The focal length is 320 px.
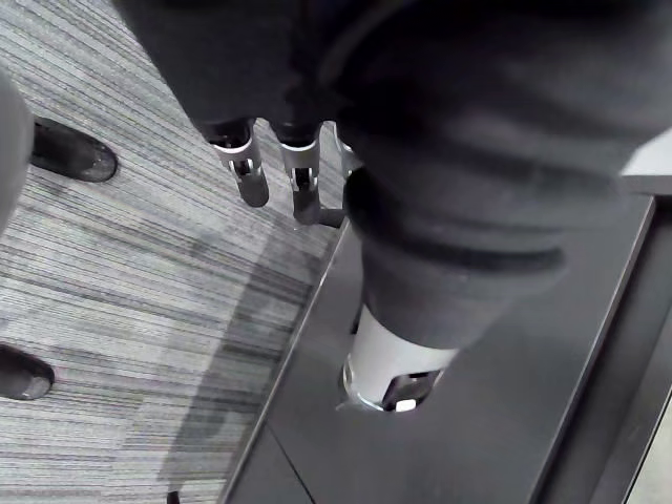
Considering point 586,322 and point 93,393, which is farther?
point 93,393

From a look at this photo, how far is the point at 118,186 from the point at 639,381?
0.64 metres

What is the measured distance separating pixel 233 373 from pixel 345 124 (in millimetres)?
711

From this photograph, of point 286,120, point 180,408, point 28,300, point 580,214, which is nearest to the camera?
point 580,214

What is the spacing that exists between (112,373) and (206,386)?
0.17 m

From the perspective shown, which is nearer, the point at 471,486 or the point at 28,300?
the point at 471,486

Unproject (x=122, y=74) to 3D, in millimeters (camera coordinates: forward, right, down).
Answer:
(471, -331, -284)

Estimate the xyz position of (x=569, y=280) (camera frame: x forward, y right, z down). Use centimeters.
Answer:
(23.1, 16.2, 1.1)

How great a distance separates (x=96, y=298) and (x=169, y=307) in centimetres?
10.8

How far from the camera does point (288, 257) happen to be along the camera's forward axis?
69.5cm

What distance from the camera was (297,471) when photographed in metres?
0.37

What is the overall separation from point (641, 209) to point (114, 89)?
638 millimetres

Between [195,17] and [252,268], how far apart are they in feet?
2.04

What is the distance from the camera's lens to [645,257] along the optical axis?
0.670 ft

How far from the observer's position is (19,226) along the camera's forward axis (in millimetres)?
447

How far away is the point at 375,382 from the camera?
10.7 centimetres

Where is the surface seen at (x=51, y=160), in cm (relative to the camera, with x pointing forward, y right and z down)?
(42.1, -39.0, -14.0)

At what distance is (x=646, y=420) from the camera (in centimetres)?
18.1

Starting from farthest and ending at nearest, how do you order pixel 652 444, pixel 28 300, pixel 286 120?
1. pixel 28 300
2. pixel 652 444
3. pixel 286 120

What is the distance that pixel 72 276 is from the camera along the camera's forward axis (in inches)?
19.44

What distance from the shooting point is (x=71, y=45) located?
0.43 m

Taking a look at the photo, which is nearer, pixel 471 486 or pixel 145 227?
pixel 471 486

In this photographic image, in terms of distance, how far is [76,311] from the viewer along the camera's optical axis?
0.51m
